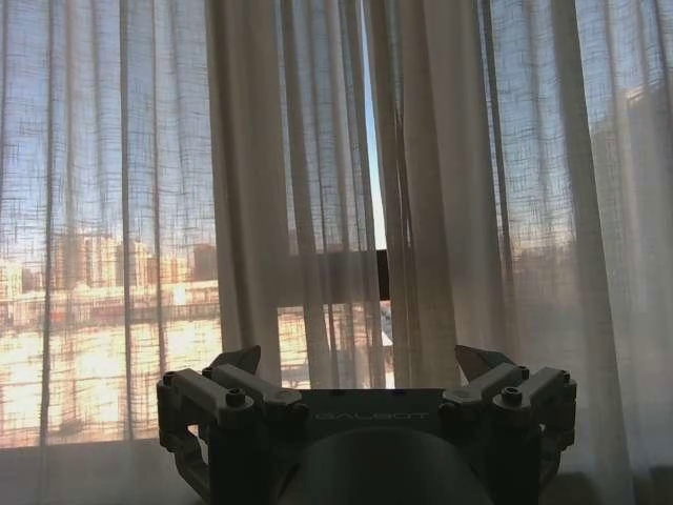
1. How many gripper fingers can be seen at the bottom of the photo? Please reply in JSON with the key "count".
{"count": 2}
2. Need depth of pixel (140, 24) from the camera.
Looks like 93.4 centimeters.
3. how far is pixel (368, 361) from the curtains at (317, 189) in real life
About 39.4 centimeters apart.
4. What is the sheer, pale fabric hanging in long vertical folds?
Curtains over a window
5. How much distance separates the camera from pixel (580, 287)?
Around 88.3 centimeters.
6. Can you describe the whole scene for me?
A dark robotic gripper points toward a large window covered by sheer, pale curtains. Sunlit city buildings and a blue sky show through the fabric, and a narrow gap near the middle gives a clearer glimpse outside.
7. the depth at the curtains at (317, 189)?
Maybe 92.6 centimeters.
